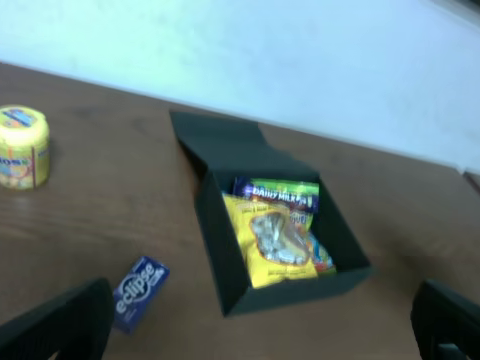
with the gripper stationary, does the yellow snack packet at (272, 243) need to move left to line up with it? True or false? True
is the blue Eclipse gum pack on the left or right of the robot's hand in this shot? Left
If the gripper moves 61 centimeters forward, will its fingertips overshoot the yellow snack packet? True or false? True
